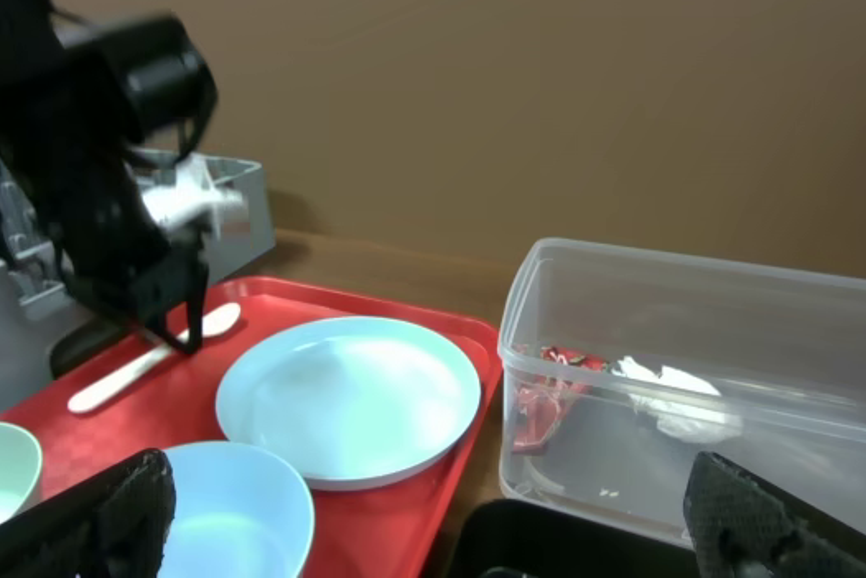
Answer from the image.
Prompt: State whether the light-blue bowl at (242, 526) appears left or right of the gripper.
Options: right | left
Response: left

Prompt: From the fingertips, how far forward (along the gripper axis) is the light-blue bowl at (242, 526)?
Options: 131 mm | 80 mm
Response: 131 mm

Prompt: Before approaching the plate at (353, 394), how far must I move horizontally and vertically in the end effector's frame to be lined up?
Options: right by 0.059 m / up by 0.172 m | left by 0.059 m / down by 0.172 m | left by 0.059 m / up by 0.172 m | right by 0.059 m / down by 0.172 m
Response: left by 0.059 m / down by 0.172 m

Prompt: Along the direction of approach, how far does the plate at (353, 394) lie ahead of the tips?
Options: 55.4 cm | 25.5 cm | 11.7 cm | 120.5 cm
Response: 25.5 cm

